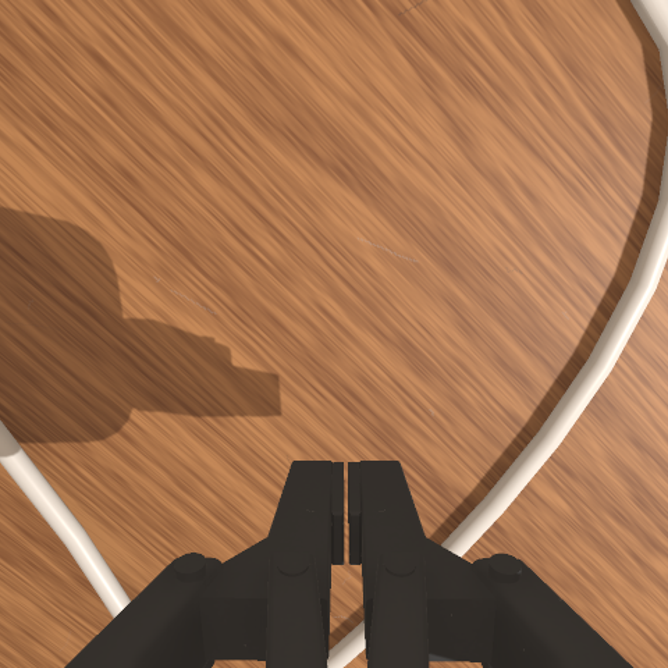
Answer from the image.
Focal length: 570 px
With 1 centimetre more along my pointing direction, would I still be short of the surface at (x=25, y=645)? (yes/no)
Yes
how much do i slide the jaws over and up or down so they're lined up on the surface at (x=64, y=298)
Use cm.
Slide 7.1 centimetres left and 3.1 centimetres up.
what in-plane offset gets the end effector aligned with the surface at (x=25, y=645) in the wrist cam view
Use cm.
9.6 centimetres left and 7.5 centimetres down, then it's aligned.
